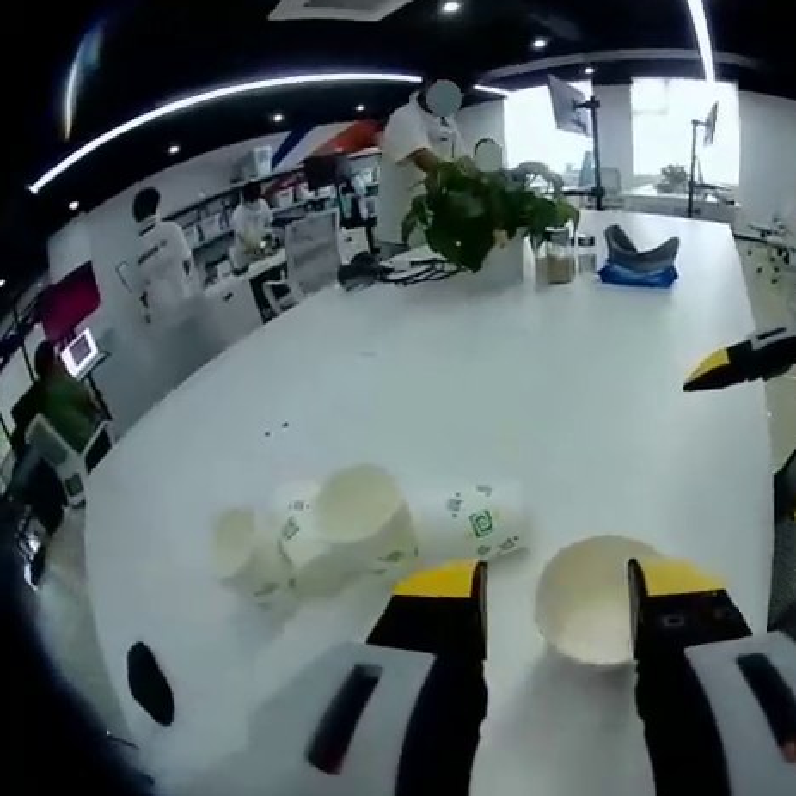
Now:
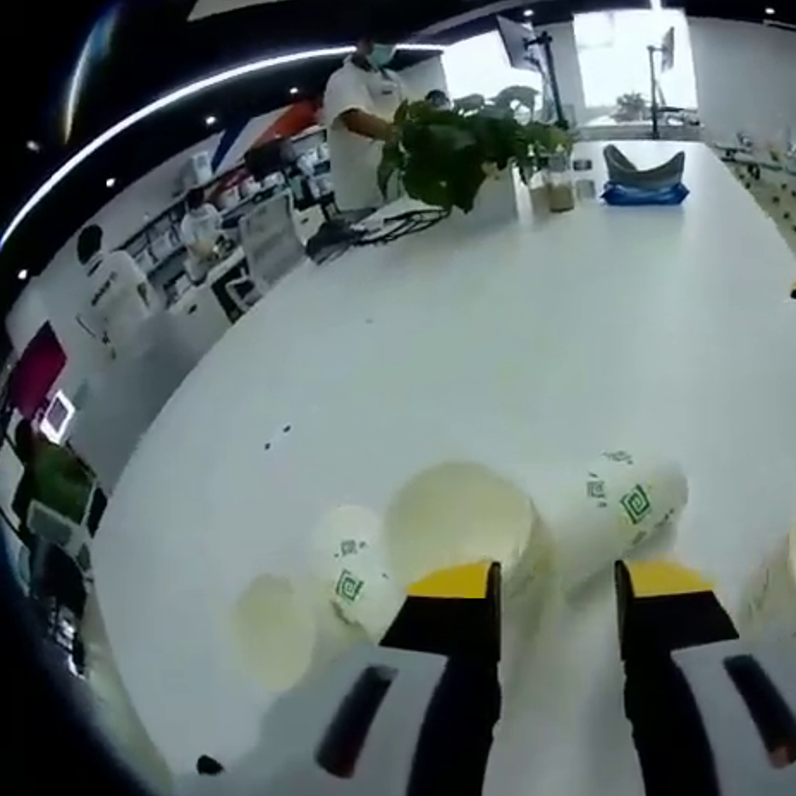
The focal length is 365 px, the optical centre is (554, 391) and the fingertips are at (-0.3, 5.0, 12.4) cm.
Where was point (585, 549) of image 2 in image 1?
[435, 544]
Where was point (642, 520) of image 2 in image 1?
[484, 536]
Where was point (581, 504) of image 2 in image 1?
[440, 513]
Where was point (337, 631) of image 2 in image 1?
[275, 560]
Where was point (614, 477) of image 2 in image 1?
[471, 500]
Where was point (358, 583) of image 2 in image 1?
[296, 528]
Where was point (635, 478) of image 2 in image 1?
[485, 505]
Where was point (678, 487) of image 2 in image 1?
[524, 521]
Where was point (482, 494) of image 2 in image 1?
[375, 489]
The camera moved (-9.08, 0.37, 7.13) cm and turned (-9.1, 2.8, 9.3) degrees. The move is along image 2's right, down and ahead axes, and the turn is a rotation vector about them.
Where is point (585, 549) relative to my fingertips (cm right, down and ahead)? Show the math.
Match in image 1: (435, 544)
Lens distortion: too large to triangulate
Depth by eye ~ 16.1 cm
Right of the camera ~ 1.5 cm
Down from the camera ~ 7.5 cm
From the fingertips = (right, down, depth) - fingertips = (1.5, 7.5, 16.1) - (-0.3, 5.0, 12.4) = (1.8, 2.5, 3.7) cm
Would the fingertips close on that exact spot? no
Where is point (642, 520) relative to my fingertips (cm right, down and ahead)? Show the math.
Match in image 1: (484, 536)
Lens distortion: small
With the camera's turn undone = (484, 536) rotated by (9.1, -2.8, -9.3) degrees = (488, 484)
Disparity in x = 488 - 642 = -154 px
Pixels from centre = 488 - 554 = -66 px
Depth = (focal length * move right - pixels from centre * move ahead) / disparity = (365 * (-9.08) - (-66) * 7.13) / (-154) = (-3314.2 - (-470.58)) / (-154) = -2843.62 / (-154) = 18.5 cm
Right of the camera ~ 4.7 cm
Down from the camera ~ 6.9 cm
From the fingertips = (right, down, depth) - fingertips = (4.7, 6.9, 18.5) - (-0.3, 5.0, 12.4) = (5.0, 1.9, 6.1) cm
Would the fingertips close on that exact spot? no
